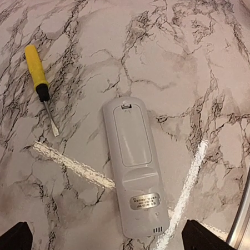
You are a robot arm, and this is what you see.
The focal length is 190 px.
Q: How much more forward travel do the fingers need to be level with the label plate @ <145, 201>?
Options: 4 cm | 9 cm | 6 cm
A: 6 cm
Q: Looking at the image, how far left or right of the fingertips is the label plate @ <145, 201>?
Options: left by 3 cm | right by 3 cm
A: right by 3 cm
